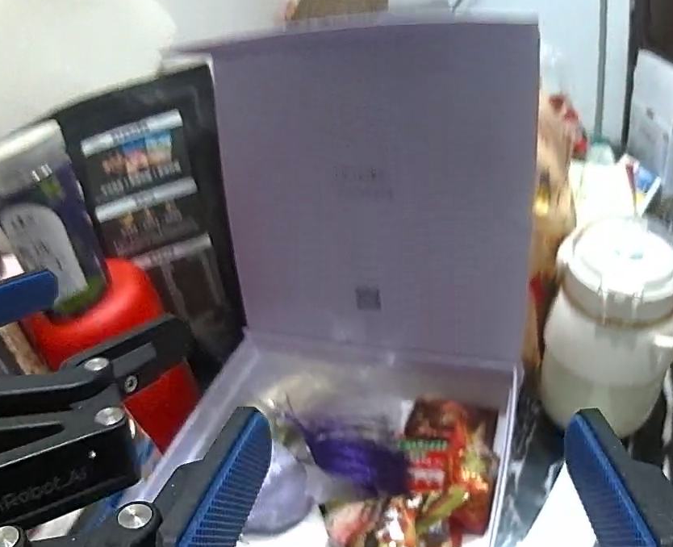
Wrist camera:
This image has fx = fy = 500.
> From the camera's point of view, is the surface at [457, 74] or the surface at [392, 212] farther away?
the surface at [392, 212]
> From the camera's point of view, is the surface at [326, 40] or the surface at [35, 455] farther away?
the surface at [326, 40]
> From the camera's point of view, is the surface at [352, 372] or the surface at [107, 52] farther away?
the surface at [107, 52]
